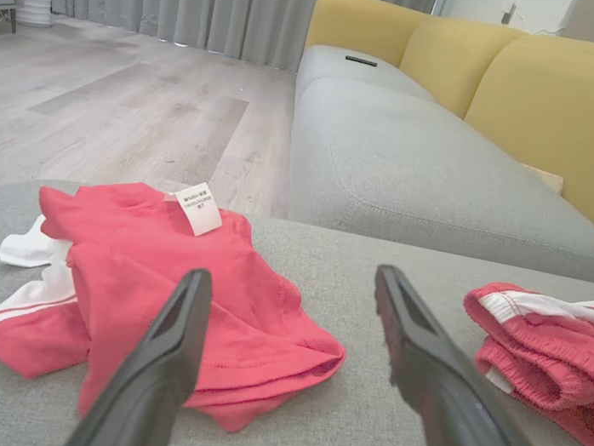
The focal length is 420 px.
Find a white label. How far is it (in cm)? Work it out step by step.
Location: (201, 205)
Endpoints: (185, 188), (204, 233)
Apparent size = √((204 - 185)² + (233 - 188)²) = 49 px
True size ≈ 3.5 cm
Distance = focal length · true size / apparent size = 420 · 3.5 / 49 = 30.0 cm
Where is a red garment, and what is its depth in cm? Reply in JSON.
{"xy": [273, 354], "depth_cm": 24.5}
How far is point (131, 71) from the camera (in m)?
2.323
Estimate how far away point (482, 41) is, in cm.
161.7
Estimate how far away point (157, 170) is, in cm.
132.3
